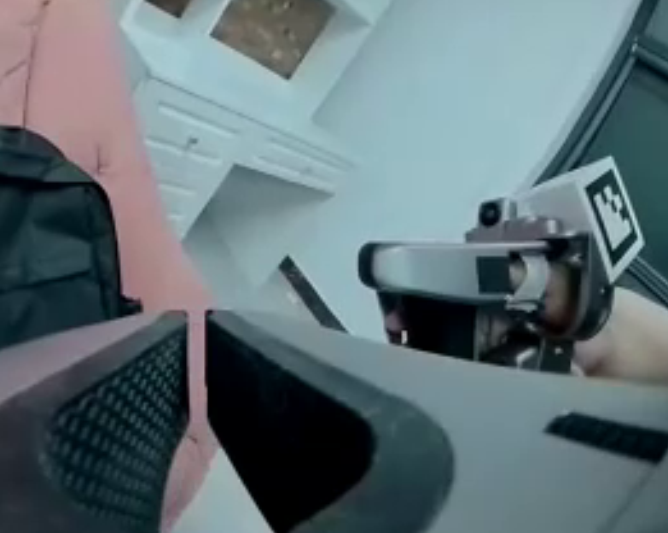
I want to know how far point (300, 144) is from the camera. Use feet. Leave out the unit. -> 4.0
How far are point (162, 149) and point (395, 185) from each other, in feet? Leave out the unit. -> 3.3
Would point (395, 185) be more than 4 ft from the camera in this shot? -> Yes
